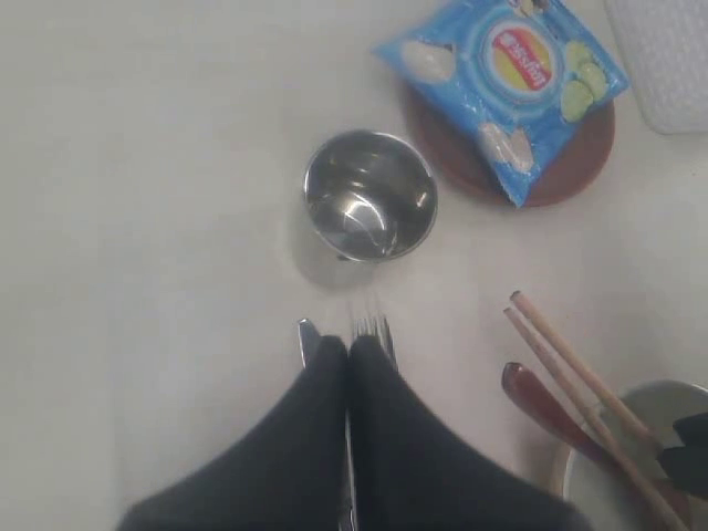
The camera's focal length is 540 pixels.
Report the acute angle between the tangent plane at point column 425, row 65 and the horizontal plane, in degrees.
17°.
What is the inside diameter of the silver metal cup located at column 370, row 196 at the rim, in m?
0.060 m.
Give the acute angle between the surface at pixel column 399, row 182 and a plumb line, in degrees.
6°.
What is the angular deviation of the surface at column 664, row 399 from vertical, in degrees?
31°.
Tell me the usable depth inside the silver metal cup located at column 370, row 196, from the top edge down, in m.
0.074 m.
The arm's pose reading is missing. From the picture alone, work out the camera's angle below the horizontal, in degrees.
71°.
